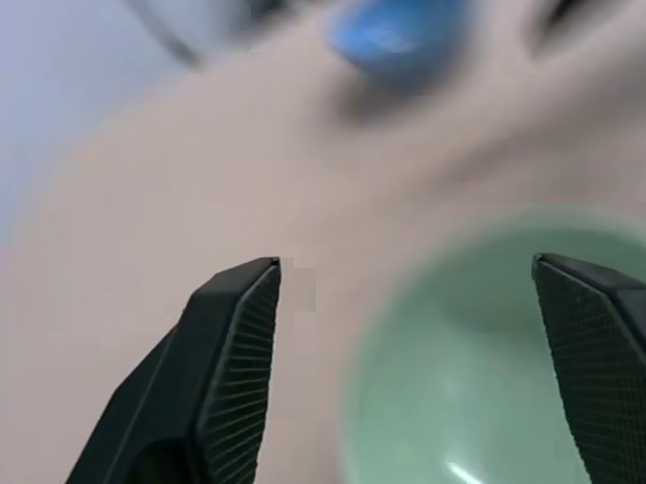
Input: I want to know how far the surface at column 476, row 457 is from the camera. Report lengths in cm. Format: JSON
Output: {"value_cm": 20.9}
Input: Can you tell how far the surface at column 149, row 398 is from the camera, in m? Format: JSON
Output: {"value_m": 0.064}
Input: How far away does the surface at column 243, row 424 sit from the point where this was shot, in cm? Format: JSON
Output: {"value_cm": 7.3}
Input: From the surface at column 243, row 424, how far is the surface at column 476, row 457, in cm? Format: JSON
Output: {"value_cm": 16.5}
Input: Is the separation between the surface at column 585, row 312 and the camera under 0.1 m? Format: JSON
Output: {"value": true}
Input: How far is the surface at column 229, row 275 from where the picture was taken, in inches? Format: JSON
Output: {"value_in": 3.5}
